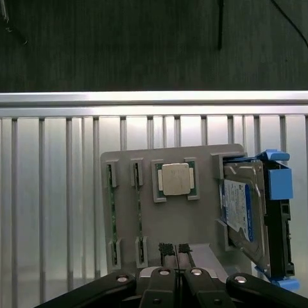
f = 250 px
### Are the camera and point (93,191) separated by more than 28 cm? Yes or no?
yes

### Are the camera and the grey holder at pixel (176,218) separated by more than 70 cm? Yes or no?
no

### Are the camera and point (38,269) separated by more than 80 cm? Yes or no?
no

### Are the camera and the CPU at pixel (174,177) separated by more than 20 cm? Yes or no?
yes

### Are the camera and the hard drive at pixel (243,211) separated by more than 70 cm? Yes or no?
no

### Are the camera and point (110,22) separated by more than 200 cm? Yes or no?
no

